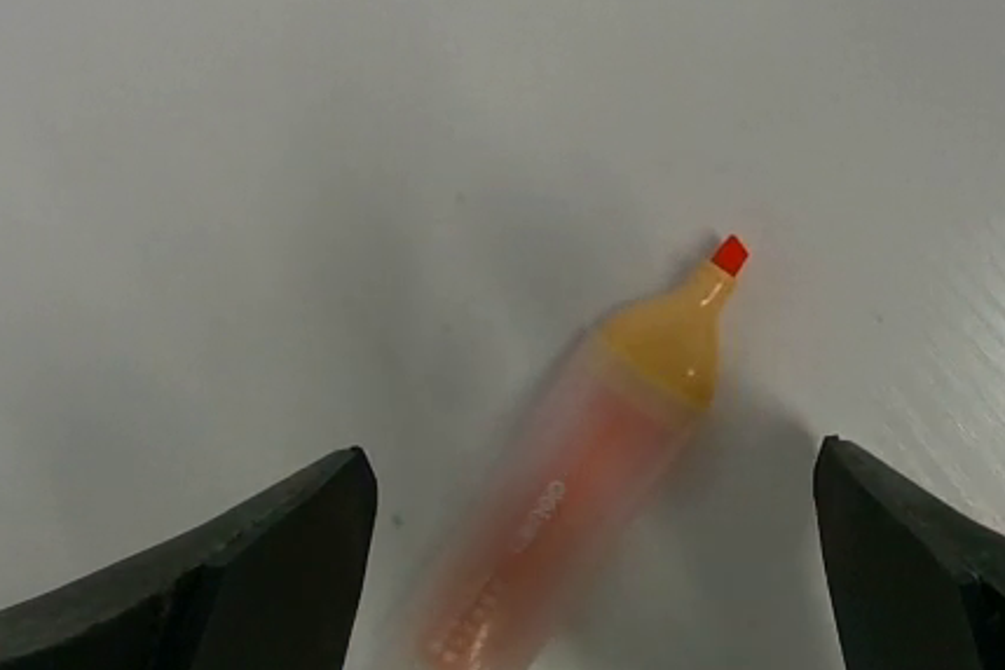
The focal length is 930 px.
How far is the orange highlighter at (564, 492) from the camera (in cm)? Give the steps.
Real size ≈ 2.3 cm
Edge pixels: (508, 453), (616, 528)
Size in pixels = sqrt((616 - 508)^2 + (528 - 453)^2) = 131 px
Distance = focal length * real size / size in pixels = 930 * 2.3 / 131 = 16.3 cm
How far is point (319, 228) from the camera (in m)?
0.17
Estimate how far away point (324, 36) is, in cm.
17.0
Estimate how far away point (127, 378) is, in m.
0.17
